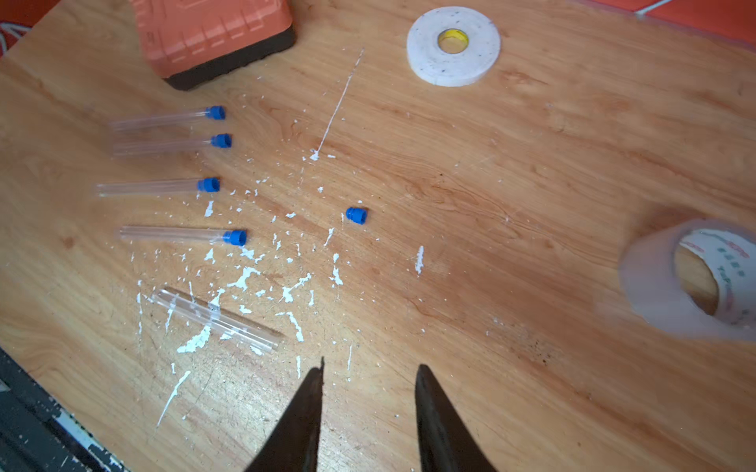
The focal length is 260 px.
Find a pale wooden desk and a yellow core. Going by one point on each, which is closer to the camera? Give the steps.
Pale wooden desk: at (532, 164), depth ≈ 30.7 cm
Yellow core: at (454, 35), depth ≈ 37.0 cm
Depths: 30.7 < 37.0
Closer: pale wooden desk
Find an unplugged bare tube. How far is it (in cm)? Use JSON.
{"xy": [217, 321], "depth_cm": 27.9}
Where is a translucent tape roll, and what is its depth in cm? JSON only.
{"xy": [649, 277], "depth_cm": 23.5}
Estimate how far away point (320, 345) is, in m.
0.265
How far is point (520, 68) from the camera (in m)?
0.350
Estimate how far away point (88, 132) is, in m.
0.369
